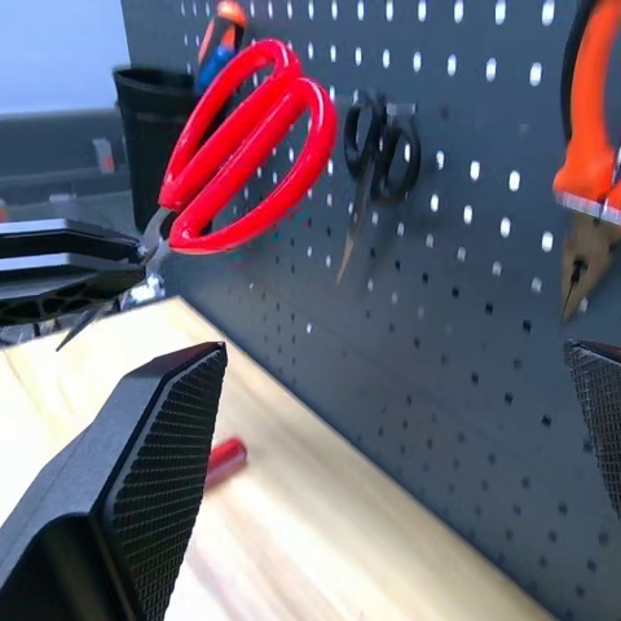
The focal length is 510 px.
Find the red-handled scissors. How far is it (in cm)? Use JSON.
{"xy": [205, 175], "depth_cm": 19.3}
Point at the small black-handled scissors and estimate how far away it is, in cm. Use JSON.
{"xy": [369, 162], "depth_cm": 28.8}
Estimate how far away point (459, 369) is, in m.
0.305
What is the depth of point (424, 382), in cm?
33.6
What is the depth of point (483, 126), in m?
0.242
